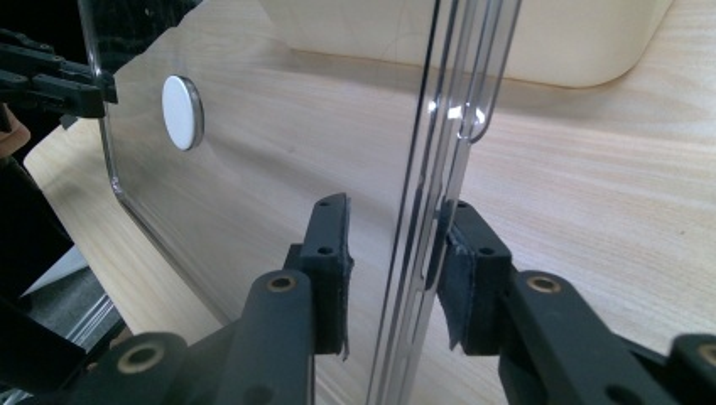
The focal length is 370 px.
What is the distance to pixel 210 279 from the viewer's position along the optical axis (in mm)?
229

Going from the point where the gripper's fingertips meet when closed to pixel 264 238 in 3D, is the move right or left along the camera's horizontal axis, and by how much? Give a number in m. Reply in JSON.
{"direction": "left", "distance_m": 0.066}

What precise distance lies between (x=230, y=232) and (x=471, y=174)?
15.5 cm

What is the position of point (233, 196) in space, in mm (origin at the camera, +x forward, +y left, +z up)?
(260, 87, 4)

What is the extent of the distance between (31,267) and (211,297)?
50.87 inches

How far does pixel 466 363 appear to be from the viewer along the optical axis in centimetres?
14.1

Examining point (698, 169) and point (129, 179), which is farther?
point (129, 179)

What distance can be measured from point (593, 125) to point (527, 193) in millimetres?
50

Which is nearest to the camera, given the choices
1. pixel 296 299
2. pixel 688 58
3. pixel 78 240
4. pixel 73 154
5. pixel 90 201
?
pixel 296 299

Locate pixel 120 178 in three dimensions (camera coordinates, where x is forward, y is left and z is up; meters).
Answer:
(0.318, 0.206, 0.021)

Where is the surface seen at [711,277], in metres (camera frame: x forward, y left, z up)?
(0.128, -0.124, -0.026)

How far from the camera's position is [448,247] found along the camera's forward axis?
0.084m

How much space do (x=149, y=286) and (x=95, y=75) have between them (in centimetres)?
16.7

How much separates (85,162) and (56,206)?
0.056 metres

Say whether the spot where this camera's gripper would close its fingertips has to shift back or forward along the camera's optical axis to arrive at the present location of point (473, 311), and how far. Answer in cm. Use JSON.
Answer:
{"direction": "back", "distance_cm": 3.8}

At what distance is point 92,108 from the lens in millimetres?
259

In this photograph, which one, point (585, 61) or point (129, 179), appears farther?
point (129, 179)

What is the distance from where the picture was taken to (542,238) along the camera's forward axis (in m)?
0.158

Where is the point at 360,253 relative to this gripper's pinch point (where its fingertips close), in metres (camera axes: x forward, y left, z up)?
(0.077, 0.007, -0.020)

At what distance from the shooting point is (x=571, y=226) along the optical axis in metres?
0.156

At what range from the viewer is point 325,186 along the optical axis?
229 mm

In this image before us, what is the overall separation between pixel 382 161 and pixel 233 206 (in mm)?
109

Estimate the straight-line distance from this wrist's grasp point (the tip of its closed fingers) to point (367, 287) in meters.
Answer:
0.074

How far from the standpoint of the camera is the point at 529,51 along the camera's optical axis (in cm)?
18.8

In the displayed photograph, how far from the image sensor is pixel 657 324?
126 mm

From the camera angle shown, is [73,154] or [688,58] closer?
[688,58]

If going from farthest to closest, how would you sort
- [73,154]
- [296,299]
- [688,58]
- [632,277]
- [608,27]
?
[73,154] > [688,58] > [608,27] > [632,277] > [296,299]
